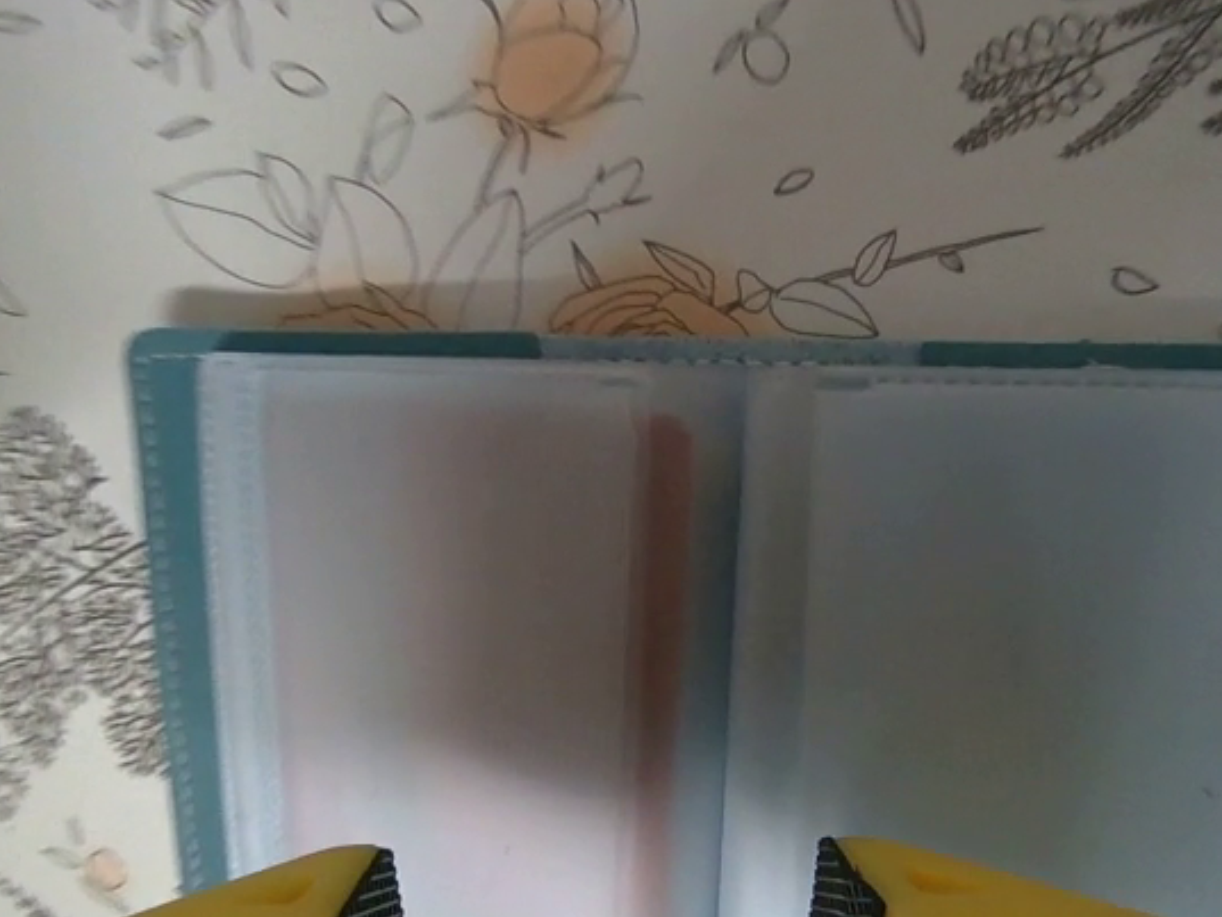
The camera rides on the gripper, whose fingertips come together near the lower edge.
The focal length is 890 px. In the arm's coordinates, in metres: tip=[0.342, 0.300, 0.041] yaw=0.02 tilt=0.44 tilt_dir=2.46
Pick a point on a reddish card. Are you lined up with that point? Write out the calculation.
Reddish card: pixel (658, 638)
Spot straight below the gripper: (651, 812)
Offset right in the image: about 0.000 m
Offset up in the image: about 0.022 m
Image right, in the arm's axes = (cos(yaw), sin(yaw)) = (cos(0.02), sin(0.02)) = (1.000, 0.020)
Image up, in the arm's axes = (-sin(yaw), cos(yaw)) = (-0.020, 1.000)
Move = offset right * image right + offset up * image up = 0.000 * (1.000, 0.020) + 0.022 * (-0.020, 1.000) = (0.000, 0.022) m
Goal = tip + move = (0.342, 0.300) + (0.000, 0.022) = (0.342, 0.322) m
Distance to move = sqrt(0.000^2 + 0.022^2) = 0.022 m
Lined up (within 0.02 m)? 0.022 >= 0.02, so no
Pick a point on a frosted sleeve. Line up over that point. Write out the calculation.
Frosted sleeve: pixel (433, 681)
Spot straight below the gripper: (651, 812)
Offset right in the image: about -0.031 m
Offset up in the image: about 0.014 m
Image right, in the arm's axes = (cos(yaw), sin(yaw)) = (cos(0.02), sin(0.02)) = (1.000, 0.020)
Image up, in the arm's axes = (-sin(yaw), cos(yaw)) = (-0.020, 1.000)
Move = offset right * image right + offset up * image up = -0.031 * (1.000, 0.020) + 0.014 * (-0.020, 1.000) = (-0.031, 0.013) m
Goal = tip + move = (0.342, 0.300) + (-0.031, 0.013) = (0.311, 0.313) m
Distance to move = sqrt((-0.031)^2 + 0.013^2) = 0.034 m
Lined up to begin with (within 0.02 m)? 0.034 >= 0.02, so no
